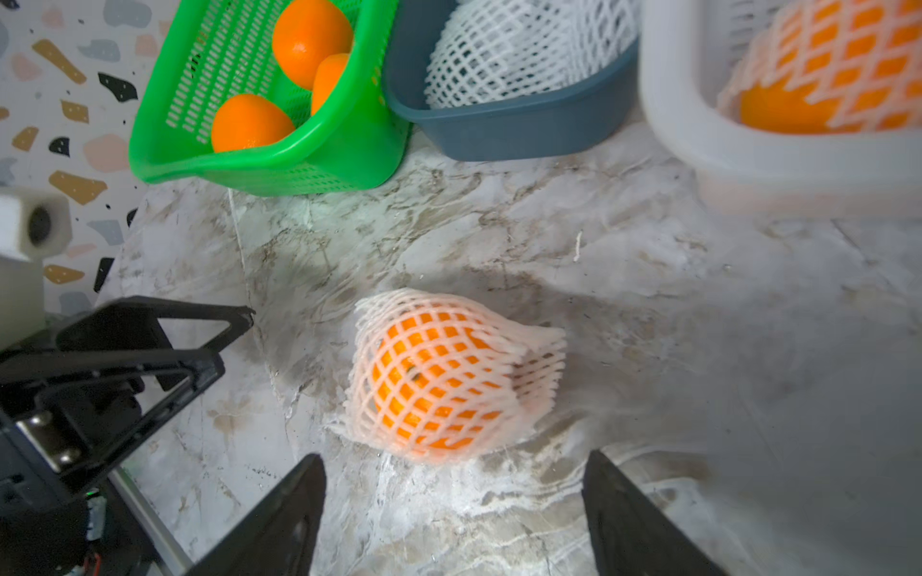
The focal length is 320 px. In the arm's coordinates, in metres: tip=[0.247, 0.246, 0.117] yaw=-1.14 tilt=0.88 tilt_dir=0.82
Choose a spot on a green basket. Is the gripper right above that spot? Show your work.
Green basket: pixel (344, 147)
Going straight down, the gripper lands at: (533, 439)
Offset right in the image ≈ -0.100 m
Offset up in the image ≈ 0.171 m
Image right, in the arm's axes = (cos(yaw), sin(yaw)) = (cos(-1.14), sin(-1.14)) = (0.418, -0.909)
Image up, in the arm's axes = (-sin(yaw), cos(yaw)) = (0.909, 0.418)
Move = offset right × image right + offset up × image up = -0.100 × (0.418, -0.909) + 0.171 × (0.909, 0.418) = (0.114, 0.162) m
Goal = tip + move = (0.247, 0.246) + (0.114, 0.162) = (0.361, 0.408) m
Length of the move = √(0.114² + 0.162²) = 0.198 m
Lined up (within 0.02 m)? 0.198 ≥ 0.02, so no
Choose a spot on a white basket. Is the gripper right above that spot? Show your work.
White basket: pixel (693, 66)
Going straight down, the gripper lands at: (533, 439)
Offset right in the image ≈ 0.078 m
Offset up in the image ≈ 0.106 m
Image right, in the arm's axes = (cos(yaw), sin(yaw)) = (cos(-1.14), sin(-1.14)) = (0.418, -0.909)
Image up, in the arm's axes = (-sin(yaw), cos(yaw)) = (0.909, 0.418)
Move = offset right × image right + offset up × image up = 0.078 × (0.418, -0.909) + 0.106 × (0.909, 0.418) = (0.129, -0.027) m
Goal = tip + move = (0.247, 0.246) + (0.129, -0.027) = (0.376, 0.219) m
Length of the move = √(0.129² + (-0.027)²) = 0.132 m
Lined up (within 0.02 m)? 0.132 ≥ 0.02, so no
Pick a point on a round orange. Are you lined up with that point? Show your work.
Round orange: pixel (251, 123)
Going straight down, the gripper lands at: (533, 439)
Offset right in the image ≈ -0.214 m
Offset up in the image ≈ 0.235 m
Image right, in the arm's axes = (cos(yaw), sin(yaw)) = (cos(-1.14), sin(-1.14)) = (0.418, -0.909)
Image up, in the arm's axes = (-sin(yaw), cos(yaw)) = (0.909, 0.418)
Move = offset right × image right + offset up × image up = -0.214 × (0.418, -0.909) + 0.235 × (0.909, 0.418) = (0.124, 0.293) m
Goal = tip + move = (0.247, 0.246) + (0.124, 0.293) = (0.371, 0.539) m
Length of the move = √(0.124² + 0.293²) = 0.318 m
Lined up (within 0.02 m)? 0.318 ≥ 0.02, so no
